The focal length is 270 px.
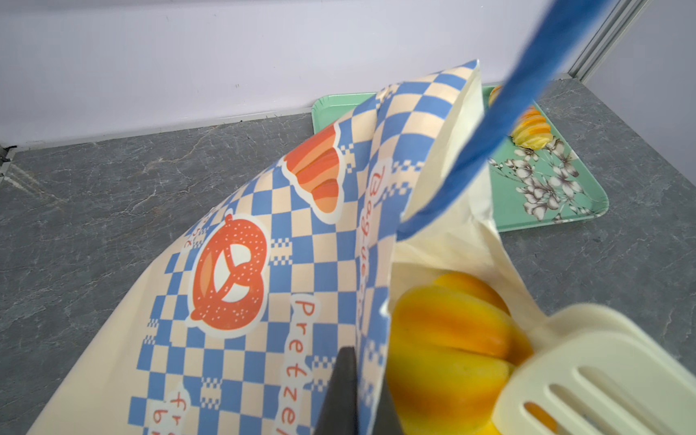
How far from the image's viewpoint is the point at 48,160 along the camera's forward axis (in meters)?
0.432

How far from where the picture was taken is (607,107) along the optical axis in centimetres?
57.4

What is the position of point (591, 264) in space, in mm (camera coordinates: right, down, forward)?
(349, 63, 389)

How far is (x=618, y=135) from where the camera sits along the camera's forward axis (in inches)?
20.91

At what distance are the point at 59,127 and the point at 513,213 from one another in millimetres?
744

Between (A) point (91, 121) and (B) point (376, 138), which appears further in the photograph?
(A) point (91, 121)

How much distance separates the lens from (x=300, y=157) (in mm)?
144

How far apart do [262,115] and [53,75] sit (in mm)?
290

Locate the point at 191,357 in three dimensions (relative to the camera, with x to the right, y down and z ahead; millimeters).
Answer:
(-85, 71, 152)

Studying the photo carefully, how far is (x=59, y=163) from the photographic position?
43.0 cm

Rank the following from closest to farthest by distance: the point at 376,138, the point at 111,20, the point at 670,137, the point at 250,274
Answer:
1. the point at 376,138
2. the point at 250,274
3. the point at 111,20
4. the point at 670,137

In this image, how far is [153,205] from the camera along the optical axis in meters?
0.401

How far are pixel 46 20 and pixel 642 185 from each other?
930 mm

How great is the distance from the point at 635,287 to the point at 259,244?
507 millimetres

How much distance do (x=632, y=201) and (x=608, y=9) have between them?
1.356ft

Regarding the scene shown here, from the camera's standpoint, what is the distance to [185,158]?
44.6 cm

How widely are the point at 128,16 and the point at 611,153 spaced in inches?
32.32

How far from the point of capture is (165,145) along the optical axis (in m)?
0.457

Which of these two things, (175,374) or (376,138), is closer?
(376,138)

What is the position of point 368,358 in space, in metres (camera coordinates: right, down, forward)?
(0.005, 0.032, 0.067)

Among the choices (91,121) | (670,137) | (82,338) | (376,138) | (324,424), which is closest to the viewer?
(324,424)

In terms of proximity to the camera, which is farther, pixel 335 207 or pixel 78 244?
pixel 78 244

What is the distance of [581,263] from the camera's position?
1.281 ft
